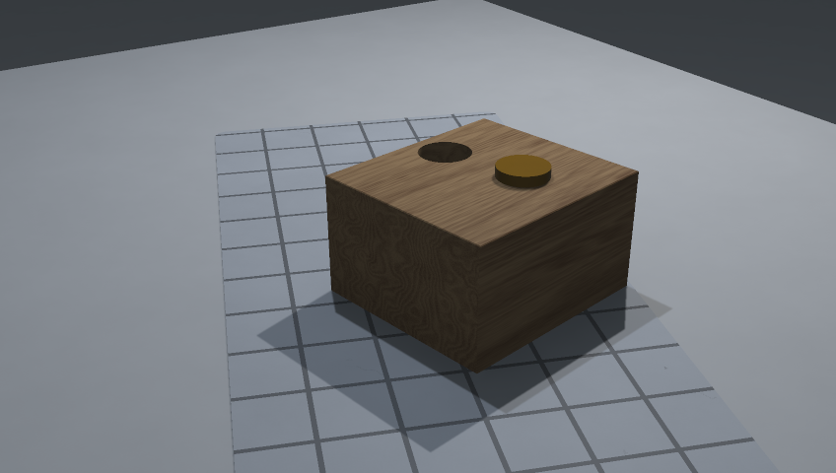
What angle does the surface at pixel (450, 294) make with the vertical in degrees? 0
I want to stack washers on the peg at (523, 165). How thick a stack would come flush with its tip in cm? 0.6
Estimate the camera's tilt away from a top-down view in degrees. 63
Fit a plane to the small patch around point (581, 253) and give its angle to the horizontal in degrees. 90
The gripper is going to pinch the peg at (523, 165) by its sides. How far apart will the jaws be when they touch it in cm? 3.1
